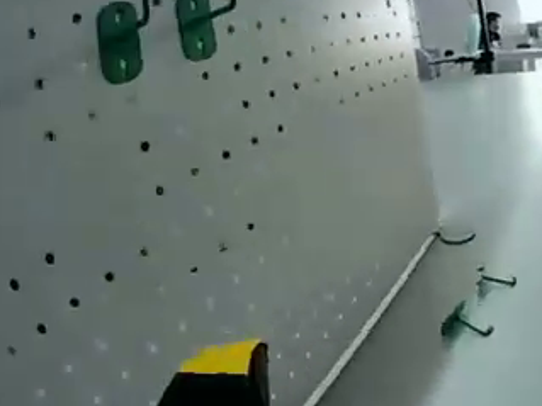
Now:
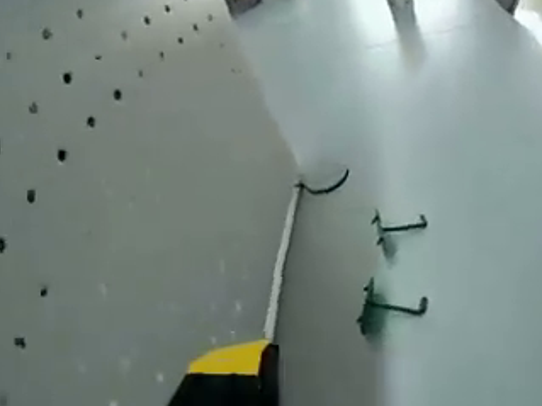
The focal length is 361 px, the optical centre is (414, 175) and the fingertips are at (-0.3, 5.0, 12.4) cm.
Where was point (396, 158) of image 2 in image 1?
[514, 235]
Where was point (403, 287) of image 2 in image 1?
[481, 317]
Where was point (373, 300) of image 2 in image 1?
[459, 315]
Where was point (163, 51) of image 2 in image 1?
[359, 92]
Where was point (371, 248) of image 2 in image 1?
[471, 285]
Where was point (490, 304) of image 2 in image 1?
[536, 344]
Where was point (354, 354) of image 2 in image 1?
[429, 346]
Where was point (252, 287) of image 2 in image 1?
[369, 291]
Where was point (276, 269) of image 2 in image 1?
[395, 285]
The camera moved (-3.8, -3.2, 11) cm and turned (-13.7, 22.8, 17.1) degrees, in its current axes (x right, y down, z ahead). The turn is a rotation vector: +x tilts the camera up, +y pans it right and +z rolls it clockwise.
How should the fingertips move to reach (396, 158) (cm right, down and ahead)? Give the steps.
Match in image 1: (514, 235)
Lens distortion: too large to triangulate
Depth by eye ≈ 38.3 cm
Right of the camera = (x - centre x) · depth / focal length = (396 - 414) · 38.3 / 361 = -1.9 cm
Down from the camera = (y - centre y) · depth / focal length = (158 - 175) · 38.3 / 361 = -1.8 cm
Offset = (right, down, depth) - fingertips = (-1.9, -1.8, 38.3) - (-0.3, 5.0, 12.4) = (-1.6, -6.8, 25.9) cm
Between the fingers? no
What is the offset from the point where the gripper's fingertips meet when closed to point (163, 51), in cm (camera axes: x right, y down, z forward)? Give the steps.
Match in image 1: (359, 92)
Lens distortion: too large to triangulate
Depth by eye ≈ 17.8 cm
Right of the camera ≈ -15.9 cm
Down from the camera ≈ -7.9 cm
Offset = (right, down, depth) - fingertips = (-15.9, -7.9, 17.8) - (-0.3, 5.0, 12.4) = (-15.6, -12.9, 5.4) cm
Between the fingers? no
